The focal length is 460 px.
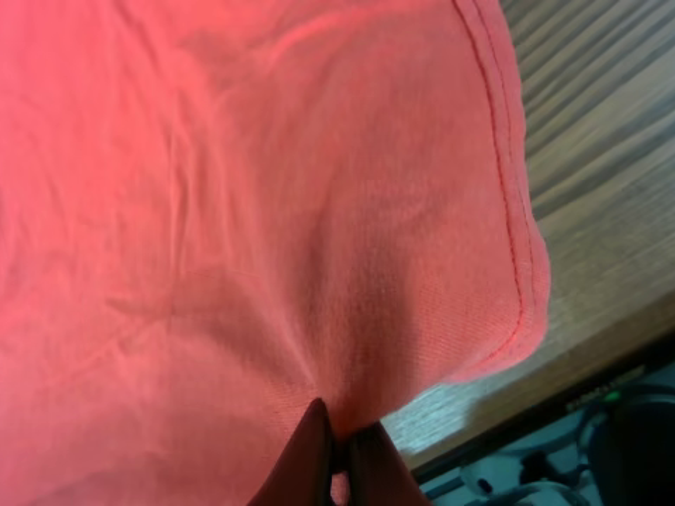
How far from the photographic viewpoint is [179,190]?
0.288m

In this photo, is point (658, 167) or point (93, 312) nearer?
point (658, 167)

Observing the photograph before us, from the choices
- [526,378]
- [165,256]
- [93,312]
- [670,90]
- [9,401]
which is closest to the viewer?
[670,90]

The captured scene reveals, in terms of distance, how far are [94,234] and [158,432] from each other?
158 mm

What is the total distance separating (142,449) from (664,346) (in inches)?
14.34

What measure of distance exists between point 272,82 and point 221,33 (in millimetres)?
40

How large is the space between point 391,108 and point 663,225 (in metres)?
0.149

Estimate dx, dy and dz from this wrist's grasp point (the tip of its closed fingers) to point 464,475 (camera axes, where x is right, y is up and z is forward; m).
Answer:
(0.074, -0.098, 0.175)

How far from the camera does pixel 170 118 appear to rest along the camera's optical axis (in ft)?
0.904

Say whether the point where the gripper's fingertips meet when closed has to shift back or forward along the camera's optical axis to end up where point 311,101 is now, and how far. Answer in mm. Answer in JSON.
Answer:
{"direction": "forward", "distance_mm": 146}

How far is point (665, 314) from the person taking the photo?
0.777ft

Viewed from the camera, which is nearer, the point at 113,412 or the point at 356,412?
the point at 356,412

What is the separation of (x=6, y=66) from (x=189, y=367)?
9.29 inches

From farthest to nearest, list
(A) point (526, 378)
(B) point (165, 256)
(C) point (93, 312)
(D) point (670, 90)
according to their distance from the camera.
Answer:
(C) point (93, 312) → (B) point (165, 256) → (A) point (526, 378) → (D) point (670, 90)

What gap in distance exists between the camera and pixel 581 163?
22.6cm

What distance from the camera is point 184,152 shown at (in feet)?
0.913

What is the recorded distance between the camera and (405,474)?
62 mm

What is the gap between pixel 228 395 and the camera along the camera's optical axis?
32.5 cm

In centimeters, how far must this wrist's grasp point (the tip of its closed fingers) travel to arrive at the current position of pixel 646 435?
17.8

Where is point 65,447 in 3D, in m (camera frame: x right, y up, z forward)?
(-0.227, -0.163, 0.383)

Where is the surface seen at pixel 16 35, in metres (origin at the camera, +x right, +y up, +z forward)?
(-0.205, 0.139, 0.293)

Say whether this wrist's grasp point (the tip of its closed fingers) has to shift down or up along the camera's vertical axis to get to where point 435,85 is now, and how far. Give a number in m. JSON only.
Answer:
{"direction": "up", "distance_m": 0.116}

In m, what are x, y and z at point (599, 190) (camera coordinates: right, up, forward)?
(0.133, 0.032, 0.227)

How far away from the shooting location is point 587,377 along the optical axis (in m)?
0.260

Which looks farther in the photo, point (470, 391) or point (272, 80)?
point (470, 391)

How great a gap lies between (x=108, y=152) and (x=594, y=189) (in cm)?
29.0

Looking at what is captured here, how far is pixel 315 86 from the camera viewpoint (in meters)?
0.240
